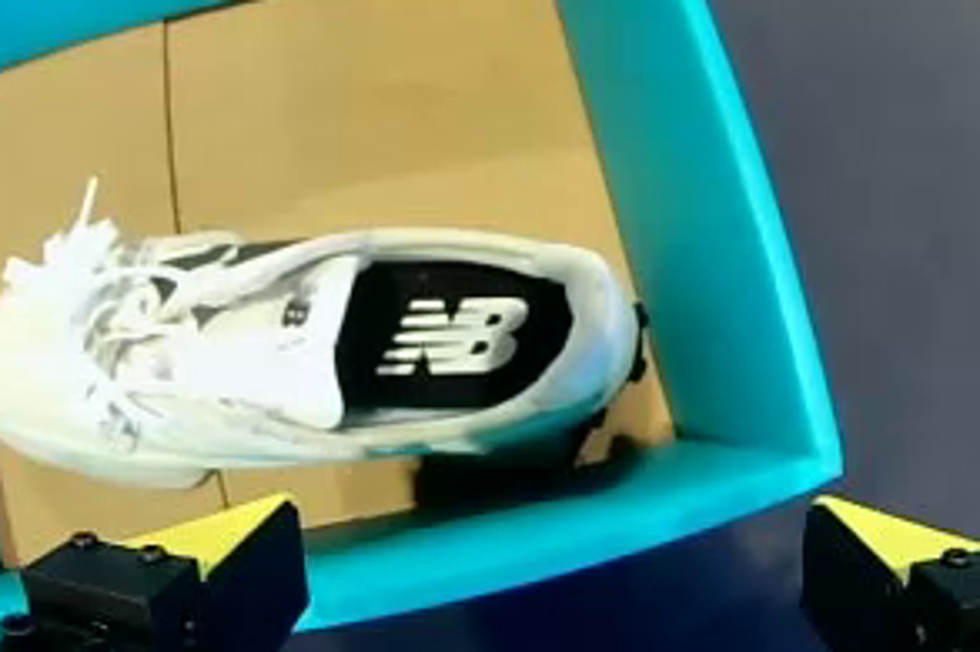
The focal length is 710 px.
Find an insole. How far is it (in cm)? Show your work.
Pixel: (419, 359)
Edges: (453, 262), (453, 409)
Size in the image = 409 - 262 = 147 px
Real size ≈ 4.7 cm
Distance = focal length · real size / size in the image = 710 · 4.7 / 147 = 22.7 cm
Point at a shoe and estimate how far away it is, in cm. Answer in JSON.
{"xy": [172, 359], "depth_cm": 20.4}
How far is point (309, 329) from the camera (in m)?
0.20
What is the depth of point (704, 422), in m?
0.28
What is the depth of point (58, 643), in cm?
5.5
